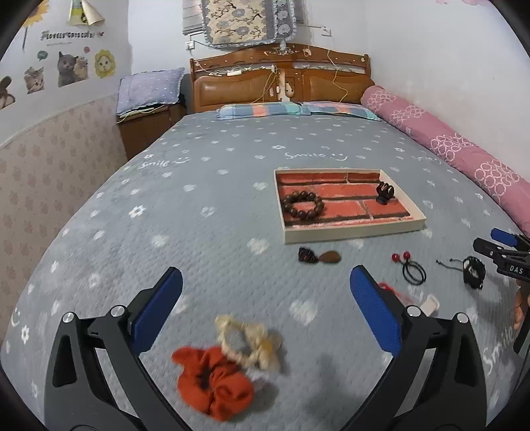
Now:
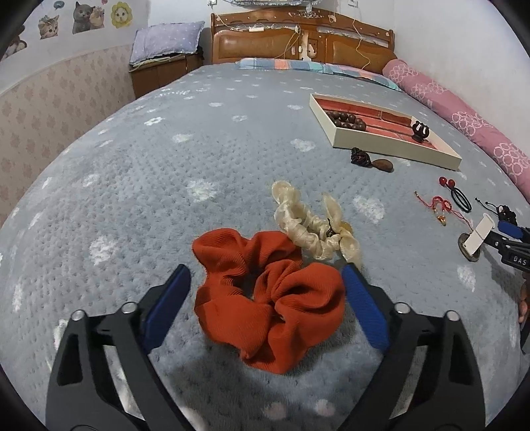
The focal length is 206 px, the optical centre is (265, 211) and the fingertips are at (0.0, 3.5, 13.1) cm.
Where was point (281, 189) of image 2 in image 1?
[220, 323]
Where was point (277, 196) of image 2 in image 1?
[218, 328]
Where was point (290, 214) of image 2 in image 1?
[225, 342]
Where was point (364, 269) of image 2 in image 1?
[286, 364]
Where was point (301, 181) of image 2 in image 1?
[248, 292]
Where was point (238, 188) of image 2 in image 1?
[202, 301]
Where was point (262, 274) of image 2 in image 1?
[212, 373]
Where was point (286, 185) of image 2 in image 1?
[224, 319]
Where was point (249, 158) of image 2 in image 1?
[211, 269]
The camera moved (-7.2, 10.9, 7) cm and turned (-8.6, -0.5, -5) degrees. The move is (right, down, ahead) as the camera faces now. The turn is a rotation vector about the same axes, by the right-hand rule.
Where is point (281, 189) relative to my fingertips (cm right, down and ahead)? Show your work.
In image 1: (220, 323)
Lens distortion: too large to triangulate
Depth by eye ≈ 15.8 cm
Right of the camera = (x − centre x) × depth / focal length = (281 − 265) × 15.8 / 206 = 1.2 cm
Down from the camera = (y − centre y) × depth / focal length = (189 − 211) × 15.8 / 206 = -1.7 cm
From the fingertips = (right, down, depth) − fingertips = (1.2, -1.7, 15.8) − (0.0, 3.5, 13.1) = (1.2, -5.2, 2.7) cm
If I closed now, would that point be between the fingertips? no
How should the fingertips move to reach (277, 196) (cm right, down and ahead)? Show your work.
In image 1: (218, 328)
Lens distortion: too large to triangulate
Depth by eye ≈ 15.7 cm
Right of the camera = (x − centre x) × depth / focal length = (277 − 265) × 15.7 / 206 = 0.9 cm
Down from the camera = (y − centre y) × depth / focal length = (196 − 211) × 15.7 / 206 = -1.1 cm
From the fingertips = (right, down, depth) − fingertips = (0.9, -1.1, 15.7) − (0.0, 3.5, 13.1) = (0.9, -4.6, 2.6) cm
If I closed now, would that point be between the fingertips? no
